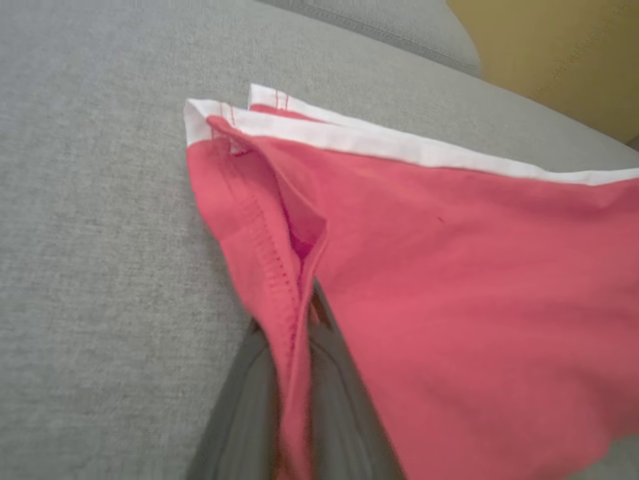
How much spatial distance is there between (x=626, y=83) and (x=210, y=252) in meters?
0.701

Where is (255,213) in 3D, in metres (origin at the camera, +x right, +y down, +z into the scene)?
(-0.022, -0.009, 0.108)

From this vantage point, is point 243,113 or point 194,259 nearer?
point 194,259

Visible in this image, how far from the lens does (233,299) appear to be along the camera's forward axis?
0.107 m

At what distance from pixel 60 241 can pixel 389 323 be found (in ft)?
0.362

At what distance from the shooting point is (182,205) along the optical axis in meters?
0.119

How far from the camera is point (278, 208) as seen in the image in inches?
4.40

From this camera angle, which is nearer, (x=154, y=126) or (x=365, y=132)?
(x=154, y=126)

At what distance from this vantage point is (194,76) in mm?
163

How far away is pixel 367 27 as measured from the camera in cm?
45.5

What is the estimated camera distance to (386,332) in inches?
4.24

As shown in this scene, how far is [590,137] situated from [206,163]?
42.3 cm

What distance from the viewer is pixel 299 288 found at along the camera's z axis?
3.65 inches

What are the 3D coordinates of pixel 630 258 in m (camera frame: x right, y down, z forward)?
(0.152, 0.009, 0.166)

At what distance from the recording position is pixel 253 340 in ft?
0.246

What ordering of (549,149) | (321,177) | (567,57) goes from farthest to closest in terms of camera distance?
1. (567,57)
2. (549,149)
3. (321,177)

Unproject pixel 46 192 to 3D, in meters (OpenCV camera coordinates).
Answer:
(-0.093, -0.016, 0.102)

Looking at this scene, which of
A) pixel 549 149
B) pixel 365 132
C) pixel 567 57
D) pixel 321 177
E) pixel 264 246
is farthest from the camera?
pixel 567 57

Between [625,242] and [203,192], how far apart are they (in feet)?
0.688

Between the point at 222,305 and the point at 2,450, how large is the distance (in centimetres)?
6.6

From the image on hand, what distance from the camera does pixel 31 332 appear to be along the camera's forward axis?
0.080 metres

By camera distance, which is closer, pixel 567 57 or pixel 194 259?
pixel 194 259
